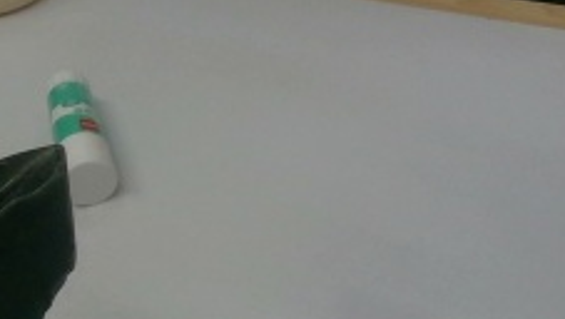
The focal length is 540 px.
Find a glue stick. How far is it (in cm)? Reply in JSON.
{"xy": [73, 118], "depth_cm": 27.3}
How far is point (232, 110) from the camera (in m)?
0.317
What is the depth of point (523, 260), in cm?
21.9
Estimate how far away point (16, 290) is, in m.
0.070
